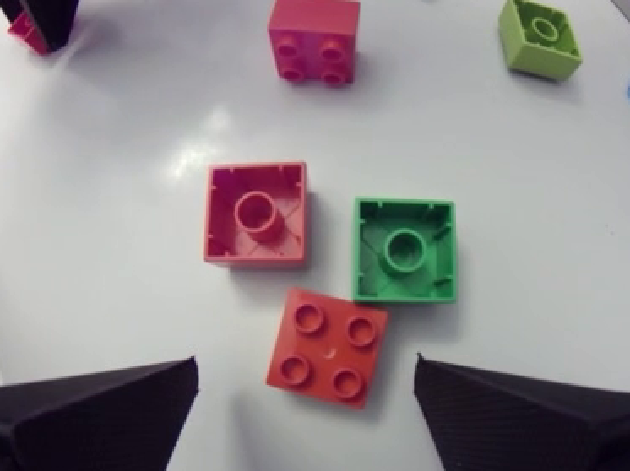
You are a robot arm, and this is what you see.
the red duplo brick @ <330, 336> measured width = 1.2 inches
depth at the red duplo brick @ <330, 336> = 4.6 inches
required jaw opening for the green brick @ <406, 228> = 1.3 inches
